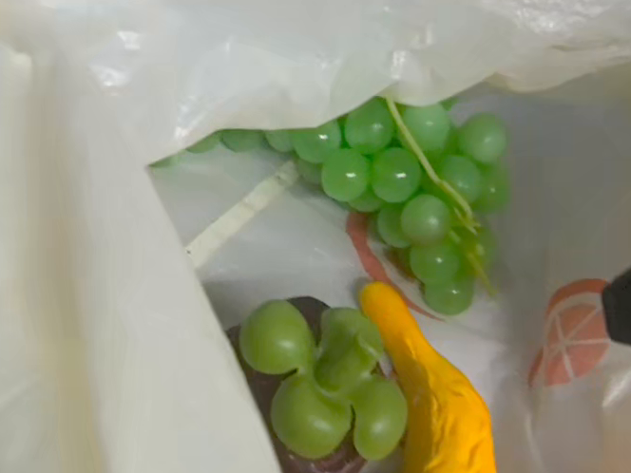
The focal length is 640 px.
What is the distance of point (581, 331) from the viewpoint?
0.769ft

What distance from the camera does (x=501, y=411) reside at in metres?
0.243

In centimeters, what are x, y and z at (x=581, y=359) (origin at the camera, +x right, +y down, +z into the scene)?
(9.2, 4.1, 23.1)

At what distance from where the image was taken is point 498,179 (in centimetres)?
25.1

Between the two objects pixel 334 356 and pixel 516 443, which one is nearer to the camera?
pixel 334 356

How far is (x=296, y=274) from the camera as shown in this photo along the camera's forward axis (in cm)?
24.9

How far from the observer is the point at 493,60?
0.637 ft

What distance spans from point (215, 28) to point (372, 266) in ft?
0.437

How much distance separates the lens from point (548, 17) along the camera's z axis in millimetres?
187

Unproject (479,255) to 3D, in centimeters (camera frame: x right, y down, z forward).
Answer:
(6.1, 0.8, 24.7)

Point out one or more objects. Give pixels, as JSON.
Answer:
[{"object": "plastic bag", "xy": [78, 292]}]

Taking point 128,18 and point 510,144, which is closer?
point 128,18

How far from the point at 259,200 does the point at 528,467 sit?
0.136 m

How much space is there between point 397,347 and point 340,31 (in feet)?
0.302

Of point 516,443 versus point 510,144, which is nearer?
point 516,443

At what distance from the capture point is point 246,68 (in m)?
0.163

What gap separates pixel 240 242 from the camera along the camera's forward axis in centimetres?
24.5

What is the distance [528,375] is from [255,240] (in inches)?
4.57
